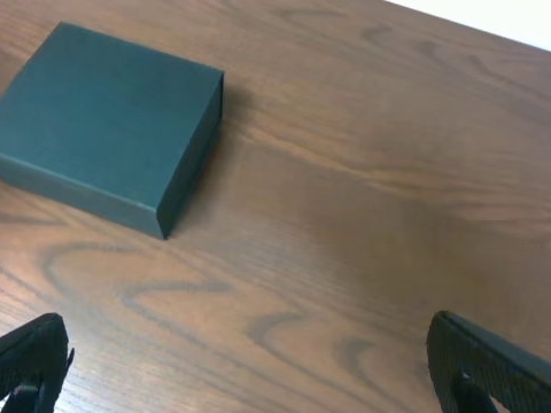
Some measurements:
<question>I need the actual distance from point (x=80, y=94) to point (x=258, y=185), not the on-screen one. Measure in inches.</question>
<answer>It's about 8.5 in.</answer>
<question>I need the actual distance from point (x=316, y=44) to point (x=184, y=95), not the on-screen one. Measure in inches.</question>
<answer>It's about 10.5 in.</answer>
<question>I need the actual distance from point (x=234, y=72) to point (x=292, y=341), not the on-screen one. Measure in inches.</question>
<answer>It's about 14.1 in.</answer>
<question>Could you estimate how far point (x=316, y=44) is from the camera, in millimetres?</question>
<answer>559 mm or so.</answer>
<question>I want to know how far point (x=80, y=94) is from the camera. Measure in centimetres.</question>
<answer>Maybe 36.4 cm.</answer>
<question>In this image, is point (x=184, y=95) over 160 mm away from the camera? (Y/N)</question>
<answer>Y</answer>
